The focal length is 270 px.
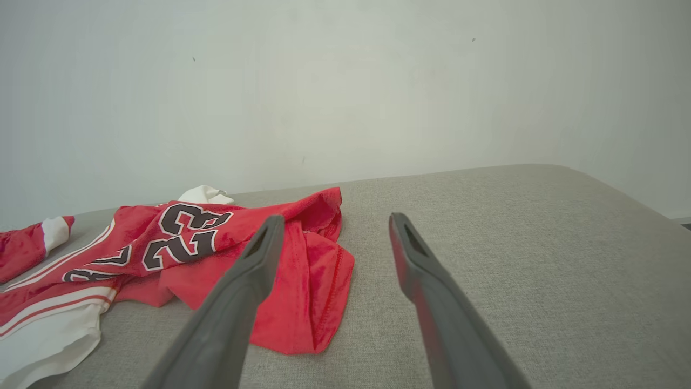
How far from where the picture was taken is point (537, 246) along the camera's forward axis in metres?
0.261

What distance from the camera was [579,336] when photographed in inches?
7.12

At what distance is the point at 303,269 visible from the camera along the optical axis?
0.230 metres

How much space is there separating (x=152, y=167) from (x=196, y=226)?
503 mm

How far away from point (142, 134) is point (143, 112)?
5.5 cm

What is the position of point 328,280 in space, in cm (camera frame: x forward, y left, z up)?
(22.4, 1.5, -5.5)

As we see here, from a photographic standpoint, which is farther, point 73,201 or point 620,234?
point 73,201

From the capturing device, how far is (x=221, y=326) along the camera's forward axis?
65mm

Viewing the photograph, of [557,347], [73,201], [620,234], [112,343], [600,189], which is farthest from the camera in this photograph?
[73,201]

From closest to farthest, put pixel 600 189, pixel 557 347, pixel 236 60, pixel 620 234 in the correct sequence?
1. pixel 557 347
2. pixel 620 234
3. pixel 600 189
4. pixel 236 60

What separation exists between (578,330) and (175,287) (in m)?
0.319

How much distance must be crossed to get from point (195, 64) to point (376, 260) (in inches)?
23.29

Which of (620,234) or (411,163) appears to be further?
(411,163)

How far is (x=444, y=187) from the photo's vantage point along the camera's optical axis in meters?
0.398

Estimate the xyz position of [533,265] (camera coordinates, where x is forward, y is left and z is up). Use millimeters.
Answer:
(241, -172, -45)

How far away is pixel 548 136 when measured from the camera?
0.581 m

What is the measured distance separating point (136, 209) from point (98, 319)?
0.670ft

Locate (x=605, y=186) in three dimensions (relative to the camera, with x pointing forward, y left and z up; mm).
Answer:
(360, -367, 41)

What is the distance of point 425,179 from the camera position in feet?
1.435

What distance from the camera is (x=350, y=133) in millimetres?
609

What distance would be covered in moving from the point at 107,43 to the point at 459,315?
2.744 ft

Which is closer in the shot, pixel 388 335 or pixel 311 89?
pixel 388 335

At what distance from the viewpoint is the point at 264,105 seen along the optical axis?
1.942 feet
